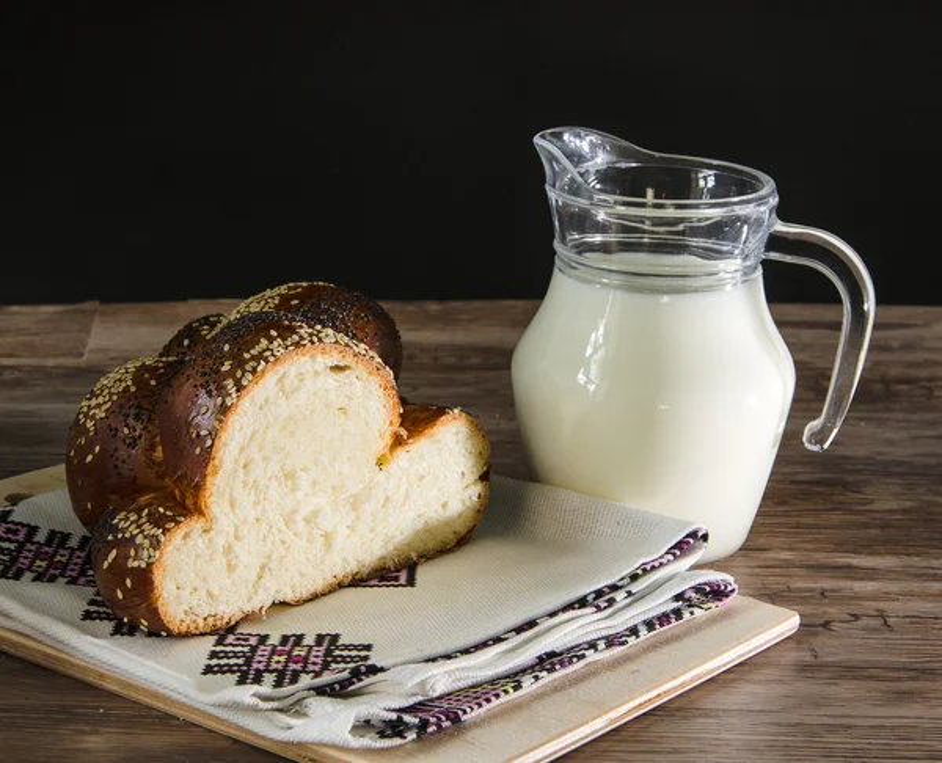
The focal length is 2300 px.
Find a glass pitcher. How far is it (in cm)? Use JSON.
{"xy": [669, 335], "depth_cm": 93.7}
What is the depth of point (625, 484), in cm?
95.6
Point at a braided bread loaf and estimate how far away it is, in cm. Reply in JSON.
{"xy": [267, 463], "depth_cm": 89.2}
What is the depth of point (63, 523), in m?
0.967
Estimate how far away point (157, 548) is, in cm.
85.8
